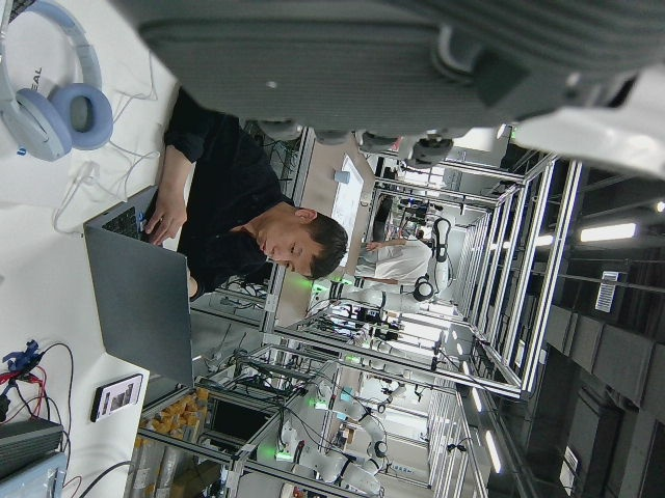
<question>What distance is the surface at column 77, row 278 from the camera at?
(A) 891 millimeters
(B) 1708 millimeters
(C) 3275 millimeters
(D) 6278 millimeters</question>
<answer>A</answer>
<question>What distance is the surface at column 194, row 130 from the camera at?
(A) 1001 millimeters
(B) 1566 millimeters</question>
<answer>A</answer>
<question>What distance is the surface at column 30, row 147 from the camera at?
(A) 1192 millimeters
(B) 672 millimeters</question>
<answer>B</answer>
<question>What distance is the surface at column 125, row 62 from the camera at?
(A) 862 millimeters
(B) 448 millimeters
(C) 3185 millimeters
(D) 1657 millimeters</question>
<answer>A</answer>
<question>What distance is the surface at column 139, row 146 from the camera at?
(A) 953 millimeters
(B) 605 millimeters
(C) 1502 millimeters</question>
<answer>A</answer>
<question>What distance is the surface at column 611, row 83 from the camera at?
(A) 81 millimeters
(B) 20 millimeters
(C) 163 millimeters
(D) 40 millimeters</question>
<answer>A</answer>
